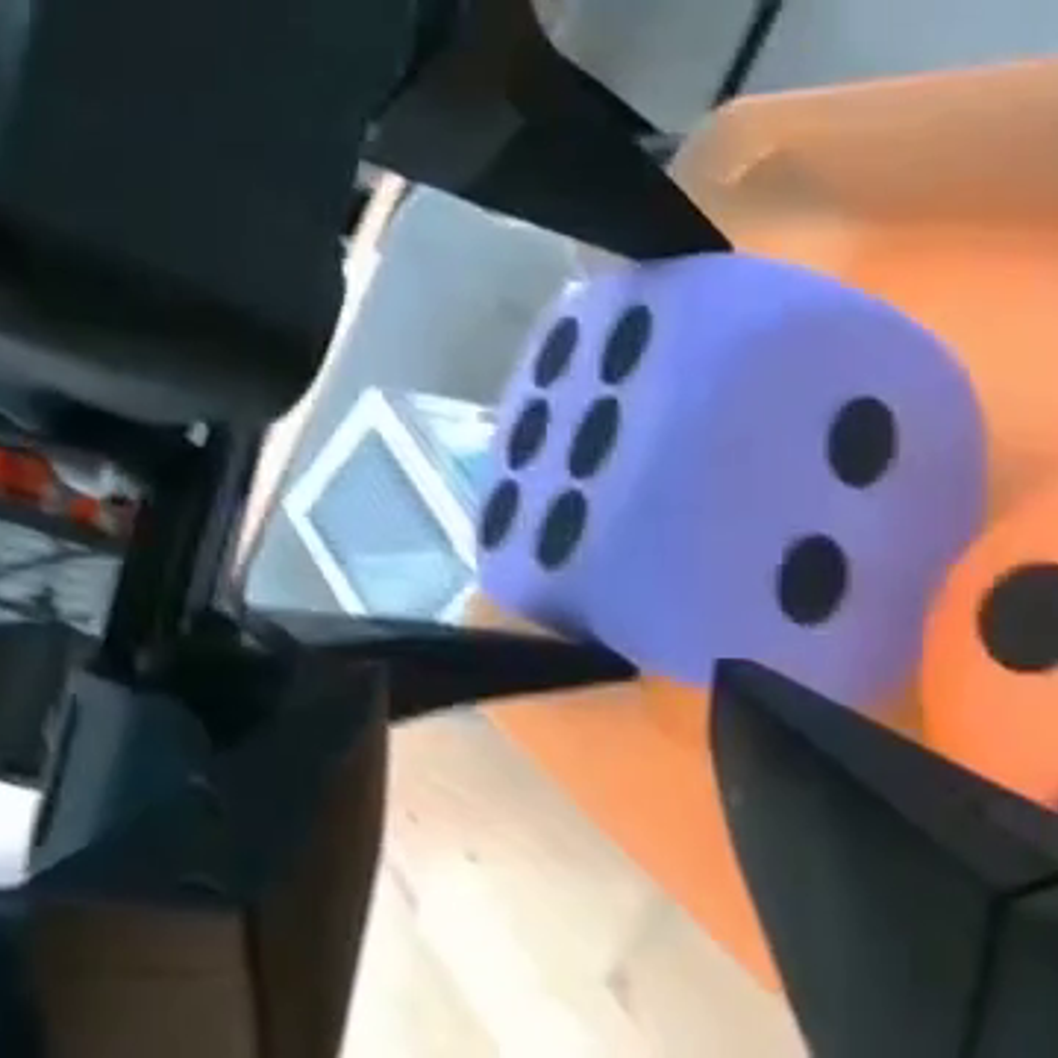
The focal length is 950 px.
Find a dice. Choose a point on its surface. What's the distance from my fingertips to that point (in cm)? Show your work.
Where the fingertips would meet: pixel (548, 695), depth ≈ 10.9 cm
Dice: pixel (730, 512), depth ≈ 16.5 cm
Forward = object depth - fingertip depth = 16.5 - 10.9 = 5.6 cm
Right of the fingertips ≈ 3.7 cm
Down from the fingertips ≈ -2.2 cm
Total distance = sqrt(forward^2 + right^2 + down^2) = sqrt(5.6^2 + 3.7^2 + (-2.2)^2) = 7.1 cm
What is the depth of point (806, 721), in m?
0.086
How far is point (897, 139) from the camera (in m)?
0.228
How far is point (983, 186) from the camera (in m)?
0.228
